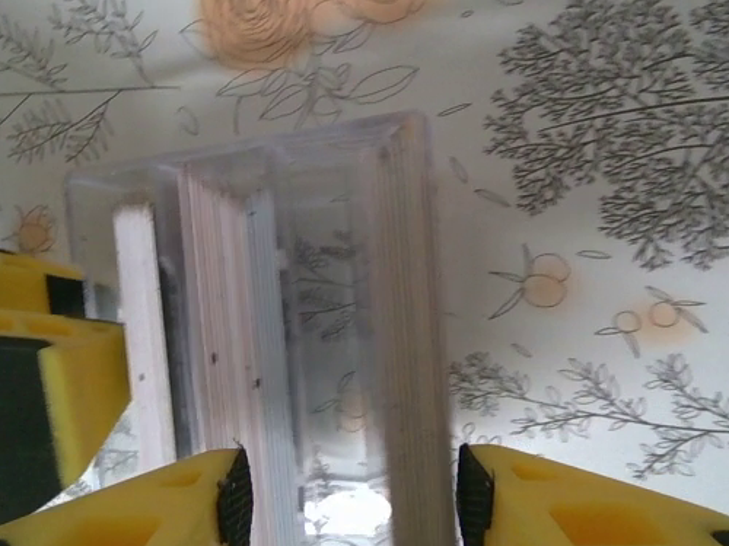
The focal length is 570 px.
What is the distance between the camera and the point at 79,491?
0.212 m

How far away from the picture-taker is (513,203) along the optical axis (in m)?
0.157

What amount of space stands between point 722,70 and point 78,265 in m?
0.207

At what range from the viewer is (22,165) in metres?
0.205

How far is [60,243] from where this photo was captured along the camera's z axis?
0.669 feet

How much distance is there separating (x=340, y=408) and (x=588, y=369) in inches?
2.82

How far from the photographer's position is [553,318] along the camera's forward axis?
157 millimetres

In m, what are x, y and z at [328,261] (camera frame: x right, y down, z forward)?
(-0.011, -0.004, 0.170)

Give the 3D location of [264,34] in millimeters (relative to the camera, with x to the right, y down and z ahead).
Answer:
(-31, -74, 173)

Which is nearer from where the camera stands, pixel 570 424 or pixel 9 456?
pixel 9 456

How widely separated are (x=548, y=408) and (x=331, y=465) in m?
0.067

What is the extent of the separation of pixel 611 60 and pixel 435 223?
0.062 m

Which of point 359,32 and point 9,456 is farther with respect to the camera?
point 359,32

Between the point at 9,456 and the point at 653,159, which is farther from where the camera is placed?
the point at 653,159

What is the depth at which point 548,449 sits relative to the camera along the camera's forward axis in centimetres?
16.1

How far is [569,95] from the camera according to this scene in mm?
150

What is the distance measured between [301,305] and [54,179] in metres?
0.107

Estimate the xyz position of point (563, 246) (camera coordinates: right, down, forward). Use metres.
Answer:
(0.054, -0.007, 0.155)

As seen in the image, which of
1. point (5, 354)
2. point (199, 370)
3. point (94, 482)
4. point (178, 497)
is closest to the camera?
point (178, 497)

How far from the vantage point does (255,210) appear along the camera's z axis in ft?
0.495

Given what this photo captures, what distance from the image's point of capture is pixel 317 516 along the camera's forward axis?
18.0 cm

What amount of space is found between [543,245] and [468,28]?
63 millimetres

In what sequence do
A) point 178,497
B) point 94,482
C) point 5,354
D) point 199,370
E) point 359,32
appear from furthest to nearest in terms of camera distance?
point 94,482 → point 359,32 → point 199,370 → point 5,354 → point 178,497
